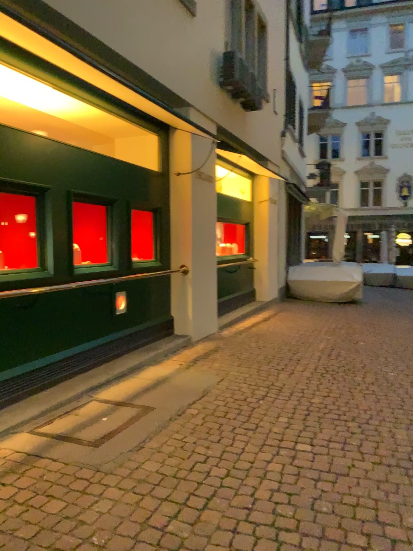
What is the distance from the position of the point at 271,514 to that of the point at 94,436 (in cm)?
131

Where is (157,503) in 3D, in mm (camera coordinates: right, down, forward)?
(-249, 1201, 2342)

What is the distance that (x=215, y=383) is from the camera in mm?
4312

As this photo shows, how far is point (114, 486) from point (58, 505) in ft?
1.02

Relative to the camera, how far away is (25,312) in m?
3.73

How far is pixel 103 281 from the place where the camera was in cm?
482

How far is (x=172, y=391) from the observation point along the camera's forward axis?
4.01 meters

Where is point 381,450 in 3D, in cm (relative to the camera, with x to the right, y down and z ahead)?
(115, 118, 300)

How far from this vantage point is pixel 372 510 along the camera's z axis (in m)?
2.33

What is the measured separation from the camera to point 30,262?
4.05 metres

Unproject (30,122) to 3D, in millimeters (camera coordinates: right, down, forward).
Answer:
(-1439, -1202, 3742)

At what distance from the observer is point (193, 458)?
9.29 feet

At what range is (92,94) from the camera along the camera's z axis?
171 inches

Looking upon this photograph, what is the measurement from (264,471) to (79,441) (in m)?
1.20

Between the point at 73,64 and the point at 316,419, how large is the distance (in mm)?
3148

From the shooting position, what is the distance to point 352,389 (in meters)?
4.20

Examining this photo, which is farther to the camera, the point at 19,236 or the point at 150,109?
the point at 150,109

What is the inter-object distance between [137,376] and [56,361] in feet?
2.56

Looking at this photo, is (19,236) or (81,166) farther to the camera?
(81,166)

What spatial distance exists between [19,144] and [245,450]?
2.85 meters
